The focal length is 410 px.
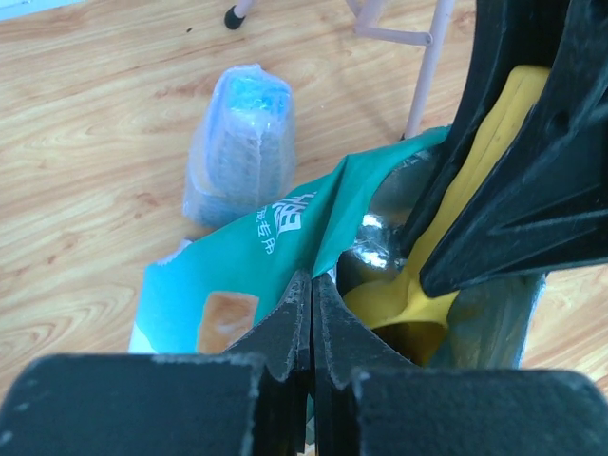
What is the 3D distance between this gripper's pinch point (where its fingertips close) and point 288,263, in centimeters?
1.5

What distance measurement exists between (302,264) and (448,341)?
0.086 m

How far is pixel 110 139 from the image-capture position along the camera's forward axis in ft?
1.480

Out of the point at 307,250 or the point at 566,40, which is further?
the point at 307,250

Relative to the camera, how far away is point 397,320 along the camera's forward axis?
18.0 centimetres

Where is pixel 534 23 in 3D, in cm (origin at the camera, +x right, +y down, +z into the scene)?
(8.5, -7.6, 14.8)

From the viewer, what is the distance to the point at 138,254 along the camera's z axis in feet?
1.440

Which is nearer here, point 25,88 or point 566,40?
point 566,40

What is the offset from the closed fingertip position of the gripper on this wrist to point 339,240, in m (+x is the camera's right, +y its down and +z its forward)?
(0.009, -0.014, -0.007)

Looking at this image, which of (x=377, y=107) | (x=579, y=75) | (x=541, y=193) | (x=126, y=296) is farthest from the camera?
(x=377, y=107)

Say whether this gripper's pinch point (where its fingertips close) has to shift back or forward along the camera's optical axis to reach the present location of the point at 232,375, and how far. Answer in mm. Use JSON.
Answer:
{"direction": "back", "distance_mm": 116}

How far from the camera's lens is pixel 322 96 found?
0.489 meters

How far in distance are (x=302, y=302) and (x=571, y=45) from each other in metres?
0.108

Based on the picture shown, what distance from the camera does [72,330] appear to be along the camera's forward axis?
42.1cm

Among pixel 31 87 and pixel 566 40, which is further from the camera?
pixel 31 87

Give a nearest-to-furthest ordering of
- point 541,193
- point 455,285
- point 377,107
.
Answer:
point 541,193
point 455,285
point 377,107

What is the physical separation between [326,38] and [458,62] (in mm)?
172

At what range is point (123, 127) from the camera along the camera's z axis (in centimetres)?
45.4

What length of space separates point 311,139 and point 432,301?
1.101 feet

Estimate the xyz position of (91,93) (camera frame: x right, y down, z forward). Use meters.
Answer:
(-0.232, -0.147, 0.455)

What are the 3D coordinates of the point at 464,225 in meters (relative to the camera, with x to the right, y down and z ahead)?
(0.059, -0.001, 0.149)

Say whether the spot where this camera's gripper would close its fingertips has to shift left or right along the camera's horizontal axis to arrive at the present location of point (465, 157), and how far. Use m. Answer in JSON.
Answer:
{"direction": "right", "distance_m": 0.064}

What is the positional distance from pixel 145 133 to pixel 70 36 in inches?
5.41

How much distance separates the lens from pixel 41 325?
1.371 ft

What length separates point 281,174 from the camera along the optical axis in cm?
31.3

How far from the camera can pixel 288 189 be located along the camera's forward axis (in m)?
0.374

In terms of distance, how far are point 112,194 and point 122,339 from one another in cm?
15.3
